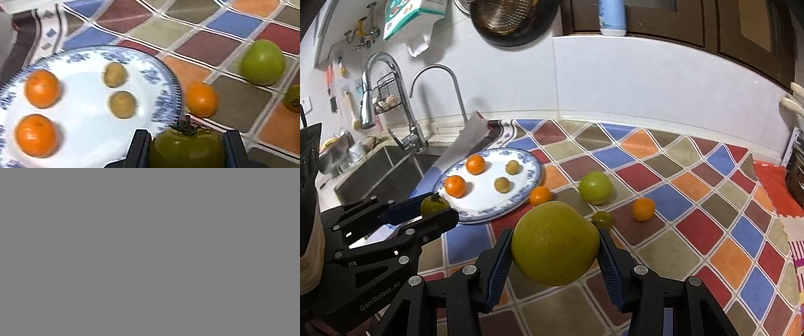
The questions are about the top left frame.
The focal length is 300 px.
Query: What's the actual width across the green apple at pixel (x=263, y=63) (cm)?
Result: 4.8 centimeters.
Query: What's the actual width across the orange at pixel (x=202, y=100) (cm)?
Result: 3.1 centimeters.
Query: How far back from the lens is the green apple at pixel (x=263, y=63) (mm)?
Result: 299 millimeters.
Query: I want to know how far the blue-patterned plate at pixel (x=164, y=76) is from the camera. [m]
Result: 0.321 meters.
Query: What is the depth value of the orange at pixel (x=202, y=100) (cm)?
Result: 27.5 centimeters.
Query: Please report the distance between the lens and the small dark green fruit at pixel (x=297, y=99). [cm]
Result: 27.4 centimeters.
